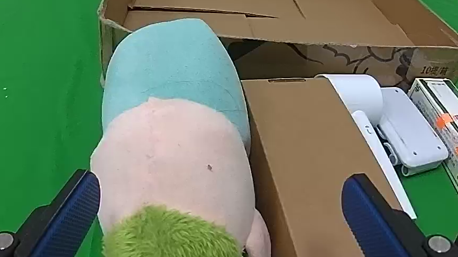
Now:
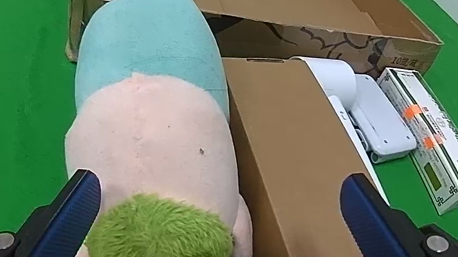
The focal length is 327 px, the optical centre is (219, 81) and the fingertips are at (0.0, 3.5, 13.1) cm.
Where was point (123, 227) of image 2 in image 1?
[134, 235]
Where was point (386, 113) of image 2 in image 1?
[417, 125]
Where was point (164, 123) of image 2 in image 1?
[174, 142]
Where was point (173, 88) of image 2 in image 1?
[186, 110]
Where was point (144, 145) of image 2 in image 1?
[156, 162]
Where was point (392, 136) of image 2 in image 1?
[422, 147]
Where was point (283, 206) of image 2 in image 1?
[298, 219]
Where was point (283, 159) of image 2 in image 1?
[300, 175]
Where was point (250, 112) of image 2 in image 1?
[269, 131]
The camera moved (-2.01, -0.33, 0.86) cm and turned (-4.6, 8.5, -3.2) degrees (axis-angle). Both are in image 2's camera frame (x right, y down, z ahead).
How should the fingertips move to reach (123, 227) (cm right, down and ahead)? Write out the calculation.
Match in image 1: (134, 235)
Lens distortion: large, but it mostly cancels out here
Without the rotation = (134, 235) rotated by (4.6, -8.5, 3.2) degrees = (76, 205)
Disparity in x = 76 - 123 = -47 px
Pixels from centre = 76 - 219 = -143 px
Depth = (focal length * move right - pixels from centre * move ahead) / disparity = (327 * (-2.01) - (-143) * 0.86) / (-47) = (-657.27 - (-122.98)) / (-47) = -534.29 / (-47) = 11.4 cm
Right of the camera ≈ -3.7 cm
Down from the camera ≈ 5.7 cm
From the fingertips = (right, down, depth) - fingertips = (-3.7, 5.7, 11.4) - (0.0, 3.5, 13.1) = (-3.7, 2.2, -1.7) cm
Would closing now pinch that exact spot? maybe
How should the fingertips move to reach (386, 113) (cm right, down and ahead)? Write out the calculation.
Match in image 1: (417, 125)
Lens distortion: too large to triangulate
Depth by eye ≈ 29.9 cm
Right of the camera ≈ 17.0 cm
Down from the camera ≈ 3.3 cm
From the fingertips = (right, down, depth) - fingertips = (17.0, 3.3, 29.9) - (0.0, 3.5, 13.1) = (17.0, -0.2, 16.8) cm
Would closing now pinch that exact spot? no
